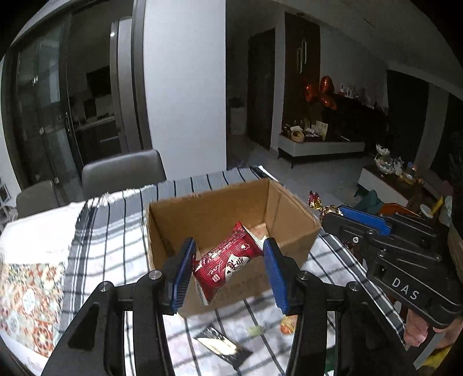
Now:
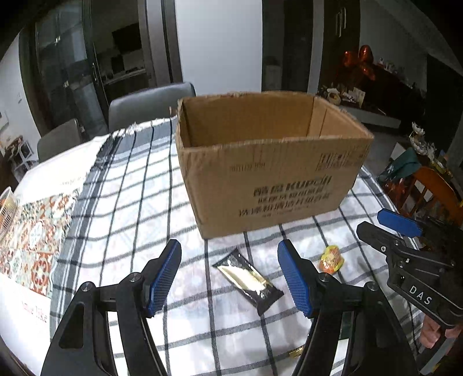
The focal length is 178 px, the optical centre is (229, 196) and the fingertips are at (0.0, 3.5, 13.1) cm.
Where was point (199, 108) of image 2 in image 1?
[164, 211]
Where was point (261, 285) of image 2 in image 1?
[233, 350]
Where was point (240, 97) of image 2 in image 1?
[199, 197]
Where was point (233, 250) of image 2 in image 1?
[208, 324]
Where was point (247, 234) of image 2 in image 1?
[218, 311]
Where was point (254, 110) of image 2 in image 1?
[214, 204]
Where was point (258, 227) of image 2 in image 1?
[227, 303]
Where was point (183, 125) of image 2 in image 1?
[152, 227]
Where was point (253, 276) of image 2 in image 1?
[226, 344]
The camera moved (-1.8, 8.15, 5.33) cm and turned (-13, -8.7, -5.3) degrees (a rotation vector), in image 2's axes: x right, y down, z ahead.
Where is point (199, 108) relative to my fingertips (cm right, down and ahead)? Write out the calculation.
Match in image 1: (164, 211)
Lens distortion: too large to triangulate
Depth ≈ 24.1 cm
Right of the camera ≈ -4.5 cm
Down from the camera ≈ -13.2 cm
From the fingertips = (right, down, depth) - fingertips = (-4.5, -13.2, 24.1) - (0.0, 3.5, 13.1) = (-4.5, -16.7, 11.0) cm
Between the fingers? no
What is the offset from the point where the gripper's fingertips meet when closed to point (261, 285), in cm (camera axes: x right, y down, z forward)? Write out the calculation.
Match in image 1: (233, 350)
Lens distortion: too large to triangulate
Depth ≈ 19.3 cm
Right of the camera ≈ 3.8 cm
Down from the camera ≈ 10.6 cm
From the fingertips = (right, down, depth) - fingertips = (3.8, 10.6, 19.3) - (0.0, 3.5, 13.1) = (3.8, 7.1, 6.2) cm
Between the fingers? no
